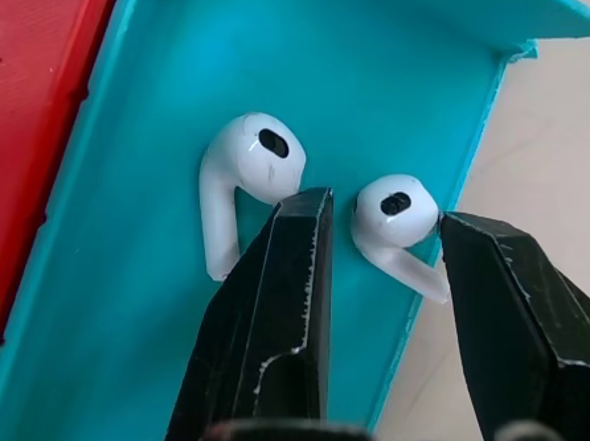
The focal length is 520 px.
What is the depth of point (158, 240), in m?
0.100
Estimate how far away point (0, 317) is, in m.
0.065
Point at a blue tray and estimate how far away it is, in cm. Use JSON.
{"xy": [311, 0], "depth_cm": 10.5}
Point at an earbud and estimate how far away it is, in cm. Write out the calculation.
Pixel: (397, 214)
Endpoints: (389, 175), (403, 283)
Apparent span = √((403 - 389)² + (283 - 175)²) = 109 px
Actual span ≈ 2.3 cm
Depth = focal length × actual span / apparent span = 520 × 2.3 / 109 = 11.0 cm
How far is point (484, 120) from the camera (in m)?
0.122
